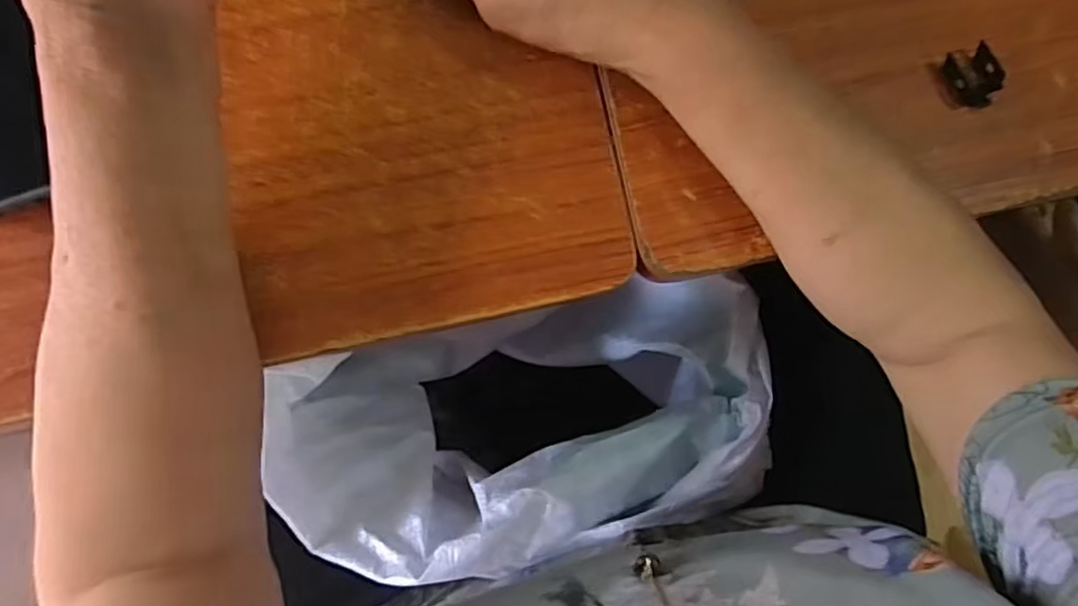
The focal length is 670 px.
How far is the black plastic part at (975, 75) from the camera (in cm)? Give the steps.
Opposite edges: (957, 51), (985, 107)
Real size ≈ 3.4 cm
Size in the image = √((985 - 957)² + (107 - 51)²) = 63 px
Distance from the camera = focal length · real size / size in the image = 670 · 3.4 / 63 = 36.2 cm
